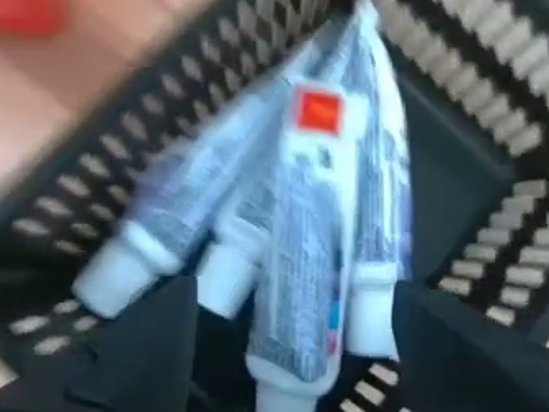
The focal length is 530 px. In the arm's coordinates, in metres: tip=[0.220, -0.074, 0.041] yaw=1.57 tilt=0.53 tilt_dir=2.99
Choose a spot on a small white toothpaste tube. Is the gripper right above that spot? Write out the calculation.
Small white toothpaste tube: at (294, 353)
Going straight down, the gripper lands at: (287, 297)
Offset right in the image ~ 0.002 m
Offset up in the image ~ -0.014 m
Image right, in the arm's axes = (cos(yaw), sin(yaw)) = (cos(1.57), sin(1.57)) = (0.001, 1.000)
Image up, in the arm's axes = (-sin(yaw), cos(yaw)) = (-1.000, 0.001)
Move = offset right * image right + offset up * image up = 0.002 * (0.001, 1.000) + (-0.014) * (-1.000, 0.001) = (0.014, 0.002) m
Goal = tip + move = (0.220, -0.074) + (0.014, 0.002) = (0.234, -0.072) m
Length of the move = sqrt(0.014**2 + 0.002**2) = 0.014 m
Lined up (within 0.02 m)? 0.014 < 0.02, so yes
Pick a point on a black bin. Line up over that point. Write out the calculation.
Black bin: at (548, 136)
Going straight down, the gripper lands at: (287, 297)
Offset right in the image ~ 0.085 m
Offset up in the image ~ 0.050 m
Image right, in the arm's axes = (cos(yaw), sin(yaw)) = (cos(1.57), sin(1.57)) = (0.001, 1.000)
Image up, in the arm's axes = (-sin(yaw), cos(yaw)) = (-1.000, 0.001)
Move = offset right * image right + offset up * image up = 0.085 * (0.001, 1.000) + 0.050 * (-1.000, 0.001) = (-0.050, 0.085) m
Goal = tip + move = (0.220, -0.074) + (-0.050, 0.085) = (0.170, 0.011) m
Length of the move = sqrt((-0.050)**2 + 0.085**2) = 0.099 m
Already lined up (within 0.02 m)? 0.099 >= 0.02, so no
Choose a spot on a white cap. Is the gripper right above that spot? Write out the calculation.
White cap: at (283, 407)
Going straight down, the gripper lands at: (287, 297)
Offset right in the image ~ 0.000 m
Offset up in the image ~ -0.029 m
Image right, in the arm's axes = (cos(yaw), sin(yaw)) = (cos(1.57), sin(1.57)) = (0.001, 1.000)
Image up, in the arm's axes = (-sin(yaw), cos(yaw)) = (-1.000, 0.001)
Move = offset right * image right + offset up * image up = 0.000 * (0.001, 1.000) + (-0.029) * (-1.000, 0.001) = (0.029, 0.000) m
Goal = tip + move = (0.220, -0.074) + (0.029, 0.000) = (0.249, -0.074) m
Length of the move = sqrt(0.029**2 + 0.000**2) = 0.029 m
Lined up (within 0.02 m)? 0.029 >= 0.02, so no
